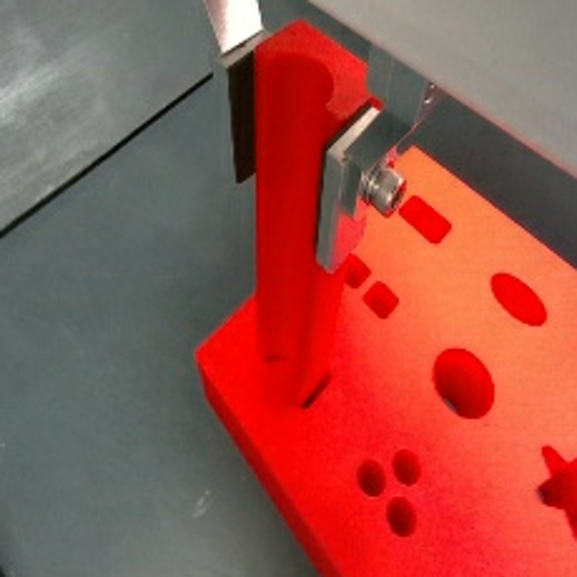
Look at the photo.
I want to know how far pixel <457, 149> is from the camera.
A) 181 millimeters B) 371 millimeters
B
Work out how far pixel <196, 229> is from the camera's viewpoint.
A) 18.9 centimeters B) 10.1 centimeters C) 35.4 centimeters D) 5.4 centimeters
C
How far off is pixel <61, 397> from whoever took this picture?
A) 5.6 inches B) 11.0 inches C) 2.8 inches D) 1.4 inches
B
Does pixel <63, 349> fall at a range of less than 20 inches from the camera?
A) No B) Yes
B
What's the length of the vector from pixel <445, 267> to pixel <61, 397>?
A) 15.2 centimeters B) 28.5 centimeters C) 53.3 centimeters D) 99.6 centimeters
B
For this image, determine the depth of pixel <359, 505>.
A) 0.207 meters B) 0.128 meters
A
